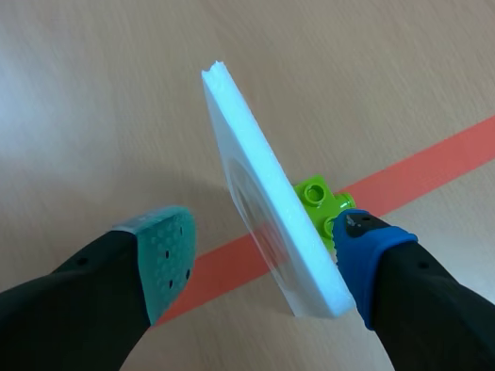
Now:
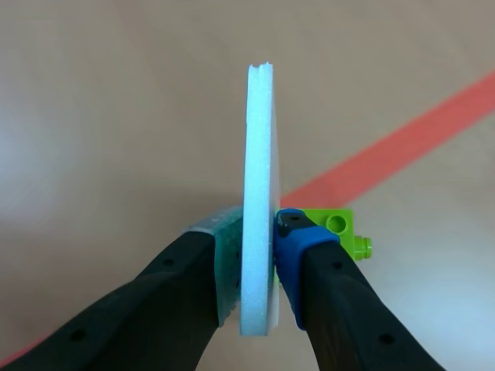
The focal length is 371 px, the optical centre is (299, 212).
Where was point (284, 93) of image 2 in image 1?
[355, 77]
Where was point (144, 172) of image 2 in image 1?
[207, 148]
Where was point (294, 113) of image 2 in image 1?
[364, 99]
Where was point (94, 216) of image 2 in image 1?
[155, 188]
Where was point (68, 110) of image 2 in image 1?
[134, 78]
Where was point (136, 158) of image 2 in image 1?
[199, 133]
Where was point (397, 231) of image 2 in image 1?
[463, 233]
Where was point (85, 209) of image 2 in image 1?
[146, 181]
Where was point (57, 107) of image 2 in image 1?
[123, 75]
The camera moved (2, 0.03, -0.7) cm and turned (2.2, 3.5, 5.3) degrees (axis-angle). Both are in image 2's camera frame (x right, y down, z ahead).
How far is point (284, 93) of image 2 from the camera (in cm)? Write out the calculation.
In image 1: (355, 77)
Lens distortion: small
Without the rotation = (355, 77) rotated by (-2.2, -3.5, -5.3) degrees = (320, 90)
Parallax in x = 320 - 284 = 36 px
Pixels from centre = 320 - 299 = 21 px
Depth = (focal length · move right - pixels from centre · move ahead) / parallax = (371 · 2 - 21 · (-0.7)) / 36 = (742 - (-14.7)) / 36 = 756.7 / 36 = 21.0 cm
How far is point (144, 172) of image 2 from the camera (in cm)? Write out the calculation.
In image 1: (207, 148)
Lens distortion: small
Without the rotation = (207, 148) rotated by (-2.2, -3.5, -5.3) degrees = (178, 171)
Parallax in x = 178 - 144 = 34 px
Pixels from centre = 178 - 299 = -121 px
Depth = (focal length · move right - pixels from centre · move ahead) / parallax = (371 · 2 - (-121) · (-0.7)) / 34 = (742 - 84.7) / 34 = 657.3 / 34 = 19.3 cm
